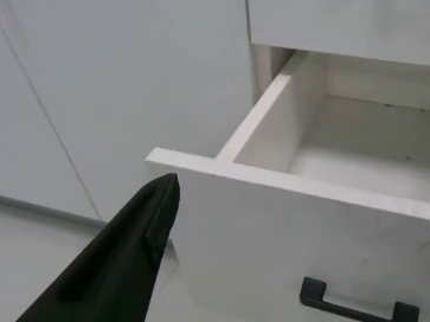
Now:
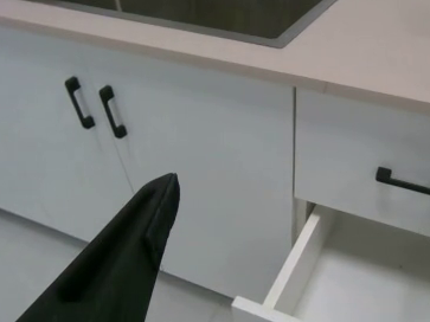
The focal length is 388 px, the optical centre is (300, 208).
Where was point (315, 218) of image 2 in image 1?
[284, 78]
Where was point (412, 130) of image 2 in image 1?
out of view
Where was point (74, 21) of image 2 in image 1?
out of view
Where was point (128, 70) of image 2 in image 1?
out of view
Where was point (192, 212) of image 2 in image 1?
[116, 111]
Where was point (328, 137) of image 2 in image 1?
out of view
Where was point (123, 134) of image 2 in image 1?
out of view
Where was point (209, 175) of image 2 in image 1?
[126, 35]
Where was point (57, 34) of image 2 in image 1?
out of view
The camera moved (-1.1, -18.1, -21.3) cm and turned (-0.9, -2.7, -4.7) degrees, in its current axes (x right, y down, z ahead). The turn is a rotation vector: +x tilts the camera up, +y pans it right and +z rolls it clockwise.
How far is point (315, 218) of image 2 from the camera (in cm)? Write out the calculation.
Match in image 1: (284, 78)
Lens distortion: small
With the camera's turn undone = (284, 78) rotated by (0.9, 2.7, 4.7) degrees = (313, 71)
Parallax in y = 71 - 218 = -147 px
Pixels from centre = 71 - 208 = -137 px
Depth = (focal length * move down - pixels from centre * move ahead) / parallax = (388 * (-18.1) - (-137) * (-21.3)) / (-147) = (-7022.8 - 2918.1) / (-147) = -9940.9 / (-147) = 67.6 cm
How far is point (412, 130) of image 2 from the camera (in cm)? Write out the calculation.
Match in image 1: out of view, so can't triangulate
Depth ≈ 50.0 cm
